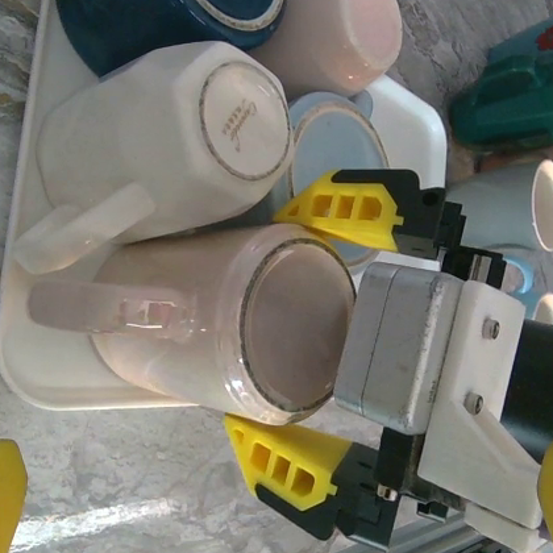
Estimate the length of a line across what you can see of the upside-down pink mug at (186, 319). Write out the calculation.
Actual size ~ 7.7 cm
Edges: (166, 394), (211, 233)
Size in the image = sqrt((211 - 166)**2 + (394 - 233)**2) = 167 px
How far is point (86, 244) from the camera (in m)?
0.210
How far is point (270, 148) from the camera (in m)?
0.211
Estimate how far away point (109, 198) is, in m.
0.205
